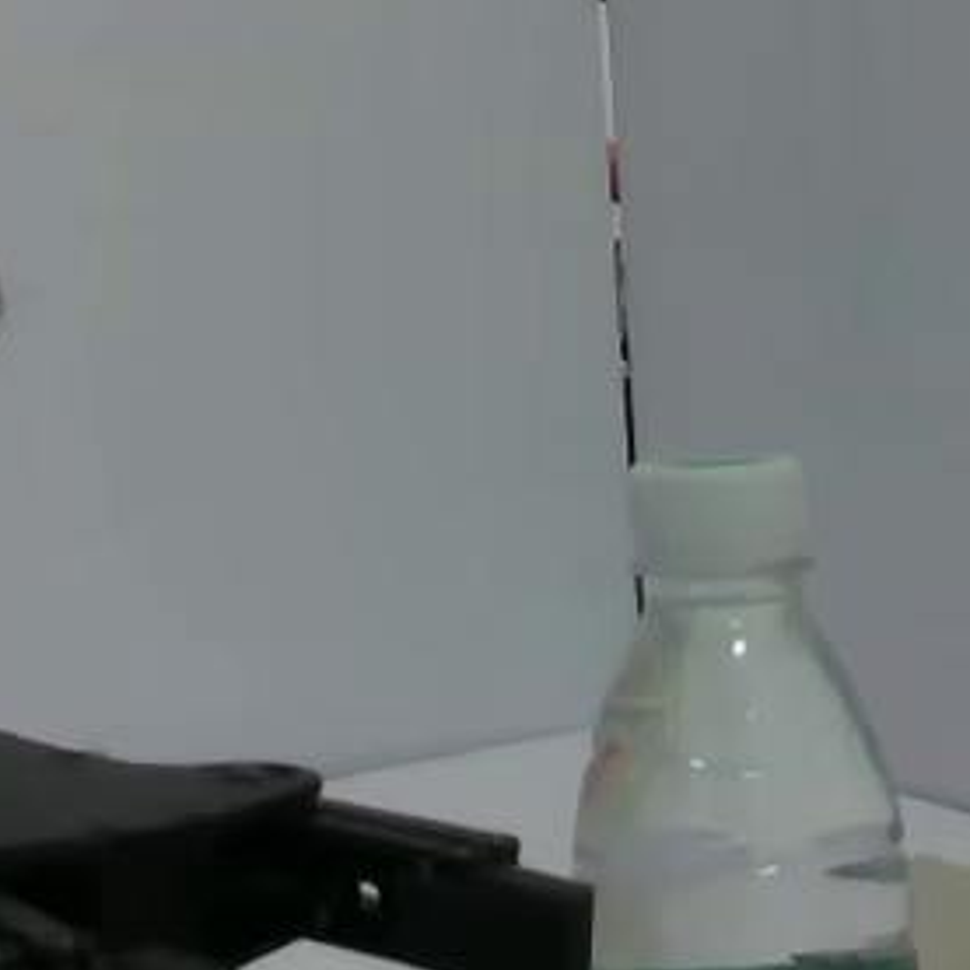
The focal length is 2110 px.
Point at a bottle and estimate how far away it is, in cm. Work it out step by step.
Position in the image: (747, 863)
Edge pixels: (579, 814), (894, 797)
Apparent size = √((894 − 579)² + (814 − 797)²) = 315 px
Actual size ≈ 5.6 cm
Depth = focal length × actual size / apparent size = 2110 × 5.6 / 315 = 37.5 cm
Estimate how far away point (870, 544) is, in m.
0.846
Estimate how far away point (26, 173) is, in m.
0.871
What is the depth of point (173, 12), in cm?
89.7
